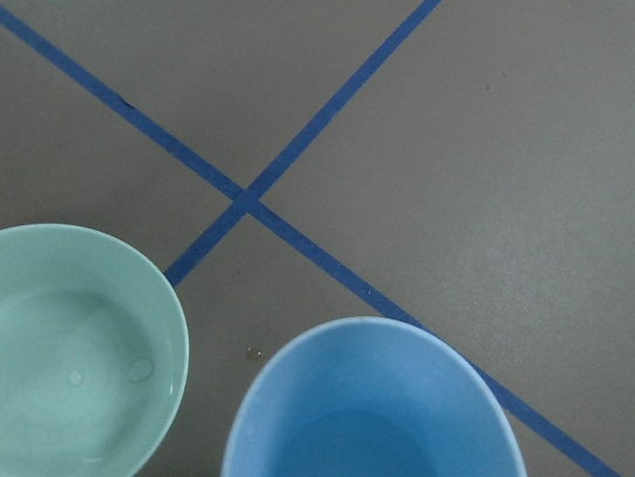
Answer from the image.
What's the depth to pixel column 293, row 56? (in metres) approximately 0.346 m
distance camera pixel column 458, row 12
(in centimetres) approximately 39.4 cm
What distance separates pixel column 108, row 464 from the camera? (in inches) approximately 8.9 in
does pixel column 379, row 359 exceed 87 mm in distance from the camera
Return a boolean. true
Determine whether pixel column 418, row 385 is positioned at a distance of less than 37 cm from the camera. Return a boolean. true
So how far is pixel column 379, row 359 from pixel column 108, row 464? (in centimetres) approximately 12.7 cm
